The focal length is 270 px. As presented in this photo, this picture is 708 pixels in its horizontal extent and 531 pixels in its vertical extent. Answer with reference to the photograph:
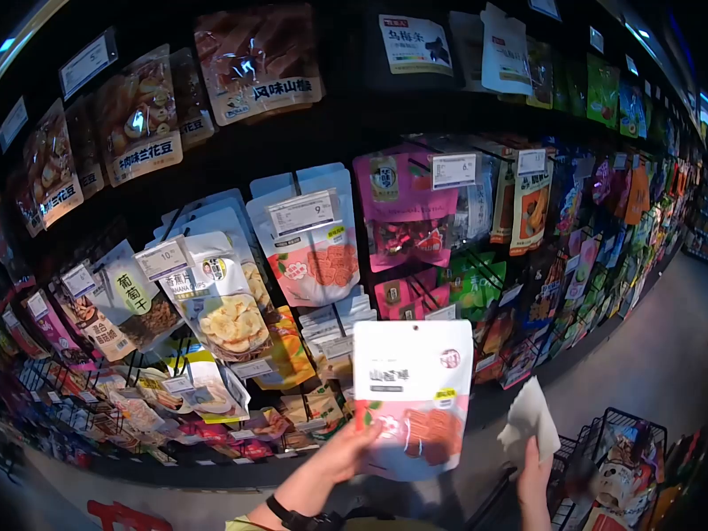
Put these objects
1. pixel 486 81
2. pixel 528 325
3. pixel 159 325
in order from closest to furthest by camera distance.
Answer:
1. pixel 486 81
2. pixel 159 325
3. pixel 528 325

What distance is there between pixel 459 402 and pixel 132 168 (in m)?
0.529

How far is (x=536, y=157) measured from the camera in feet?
1.049

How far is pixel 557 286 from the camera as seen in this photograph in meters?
0.665

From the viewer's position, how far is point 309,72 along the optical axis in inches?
11.18

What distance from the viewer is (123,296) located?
1.109 ft

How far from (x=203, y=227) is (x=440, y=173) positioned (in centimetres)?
34.0

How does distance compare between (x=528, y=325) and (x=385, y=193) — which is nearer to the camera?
(x=385, y=193)

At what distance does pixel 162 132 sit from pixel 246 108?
0.351 feet

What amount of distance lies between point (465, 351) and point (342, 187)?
0.313m

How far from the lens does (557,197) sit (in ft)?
2.058

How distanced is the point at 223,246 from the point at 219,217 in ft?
0.237

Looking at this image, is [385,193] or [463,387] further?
[385,193]

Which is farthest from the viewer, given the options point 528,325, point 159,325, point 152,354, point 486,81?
point 528,325

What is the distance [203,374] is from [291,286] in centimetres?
30.8

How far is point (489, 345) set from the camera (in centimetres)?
102.0

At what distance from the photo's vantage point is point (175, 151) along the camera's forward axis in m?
0.251

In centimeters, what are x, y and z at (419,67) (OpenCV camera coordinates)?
(7.5, -22.7, 24.5)

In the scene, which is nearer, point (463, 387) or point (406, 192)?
point (463, 387)

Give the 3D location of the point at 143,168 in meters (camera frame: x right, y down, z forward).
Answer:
(-0.253, -0.119, 0.240)

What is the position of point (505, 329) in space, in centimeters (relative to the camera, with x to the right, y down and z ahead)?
(64.6, 27.1, 100.6)

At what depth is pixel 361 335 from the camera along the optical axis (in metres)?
0.360

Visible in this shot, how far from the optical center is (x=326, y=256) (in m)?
0.462
